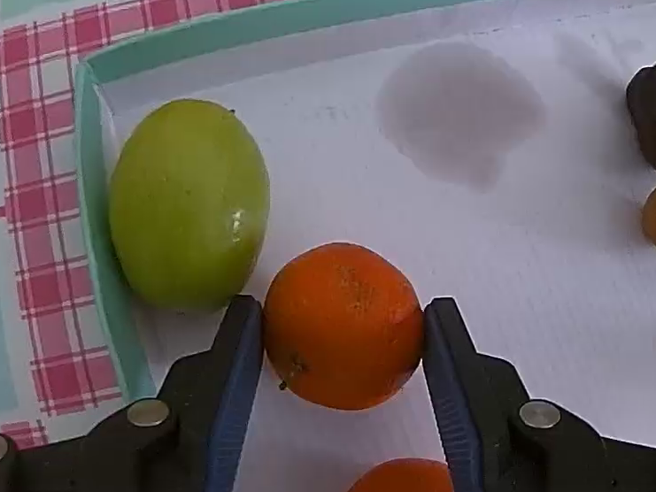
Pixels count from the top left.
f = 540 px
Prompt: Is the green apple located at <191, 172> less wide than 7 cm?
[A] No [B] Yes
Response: B

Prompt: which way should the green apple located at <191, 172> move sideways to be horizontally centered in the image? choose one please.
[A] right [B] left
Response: A

